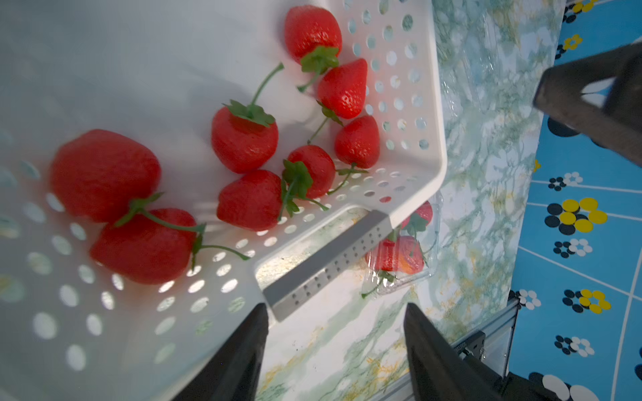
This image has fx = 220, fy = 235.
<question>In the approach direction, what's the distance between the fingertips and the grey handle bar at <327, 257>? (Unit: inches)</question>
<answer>1.2</answer>
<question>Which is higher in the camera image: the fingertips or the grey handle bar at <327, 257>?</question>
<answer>the grey handle bar at <327, 257></answer>
